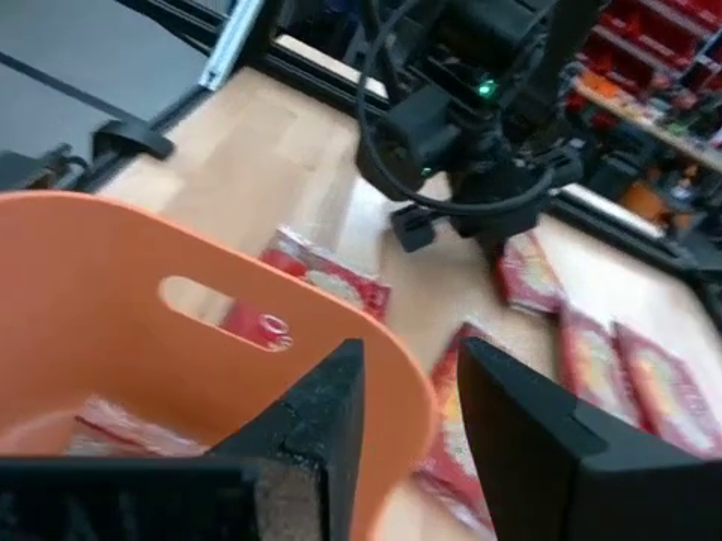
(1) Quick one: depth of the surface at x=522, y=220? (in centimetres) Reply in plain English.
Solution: Estimated at 41.6 centimeters.
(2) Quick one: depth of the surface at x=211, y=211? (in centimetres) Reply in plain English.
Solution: Estimated at 39.9 centimeters.
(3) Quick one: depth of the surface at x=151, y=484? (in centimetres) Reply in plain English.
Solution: Estimated at 3.5 centimeters.
